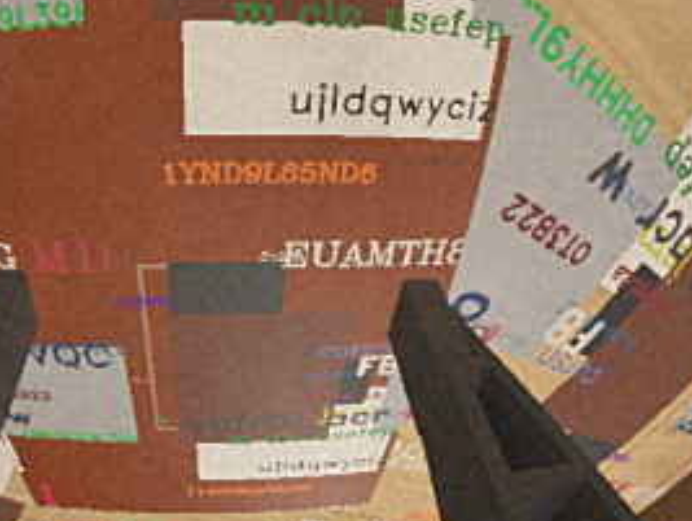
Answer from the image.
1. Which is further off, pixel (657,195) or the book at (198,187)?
Pixel (657,195) is farther.
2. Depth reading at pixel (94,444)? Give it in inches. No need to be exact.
Roughly 6 inches from the viewpoint.
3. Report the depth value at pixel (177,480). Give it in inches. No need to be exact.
I'd estimate 7 inches.
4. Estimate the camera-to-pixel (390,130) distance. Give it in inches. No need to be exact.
About 5 inches.
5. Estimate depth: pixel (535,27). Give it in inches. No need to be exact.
Around 5 inches.
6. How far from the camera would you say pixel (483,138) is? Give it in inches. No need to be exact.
5 inches or so.
